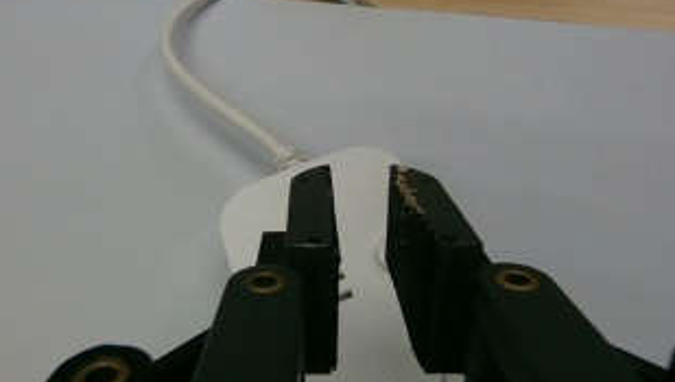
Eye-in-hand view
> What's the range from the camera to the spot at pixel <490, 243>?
18.2 cm.
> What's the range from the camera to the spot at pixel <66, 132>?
23.4 cm.
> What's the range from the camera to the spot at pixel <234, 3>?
28.5 cm.
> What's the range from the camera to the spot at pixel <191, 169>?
21.5 cm.
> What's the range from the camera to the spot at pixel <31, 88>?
25.7 cm.
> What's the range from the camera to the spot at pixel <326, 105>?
23.1 cm.
